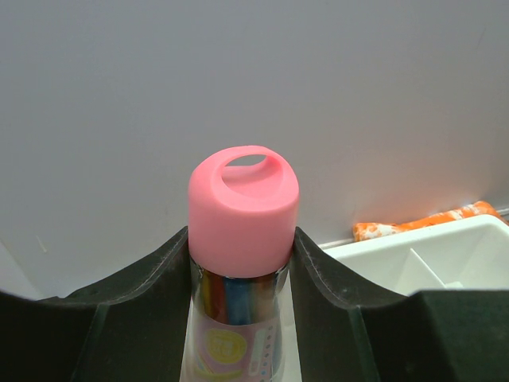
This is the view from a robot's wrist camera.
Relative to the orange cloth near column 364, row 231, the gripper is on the left.
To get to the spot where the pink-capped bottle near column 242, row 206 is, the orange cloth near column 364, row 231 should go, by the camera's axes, 18.8 cm left, 5.8 cm up and 42.6 cm back.
